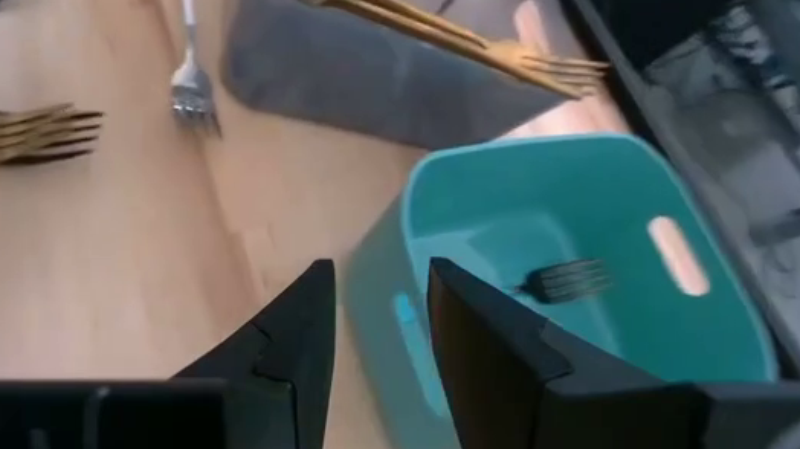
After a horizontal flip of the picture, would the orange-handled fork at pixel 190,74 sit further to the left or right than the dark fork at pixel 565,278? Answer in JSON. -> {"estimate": "right"}
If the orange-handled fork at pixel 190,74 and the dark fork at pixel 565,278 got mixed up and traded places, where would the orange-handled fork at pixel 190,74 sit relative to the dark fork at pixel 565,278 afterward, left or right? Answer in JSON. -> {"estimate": "right"}
